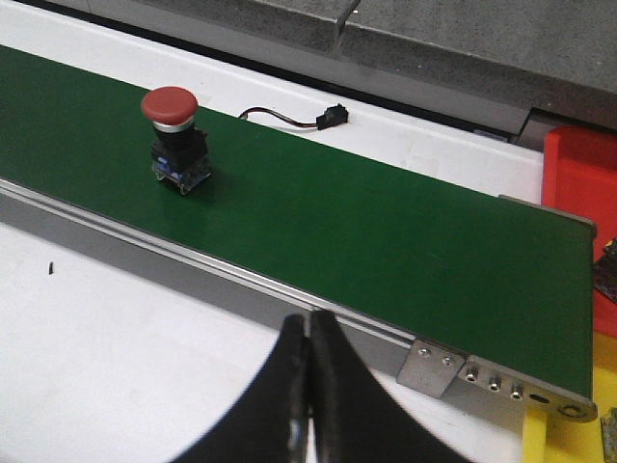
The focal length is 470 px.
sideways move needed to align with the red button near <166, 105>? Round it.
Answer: 10 centimeters to the left
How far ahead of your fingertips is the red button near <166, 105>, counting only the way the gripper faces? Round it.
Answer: 23 centimeters
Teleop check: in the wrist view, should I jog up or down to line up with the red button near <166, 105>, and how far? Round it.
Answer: 3 centimeters up
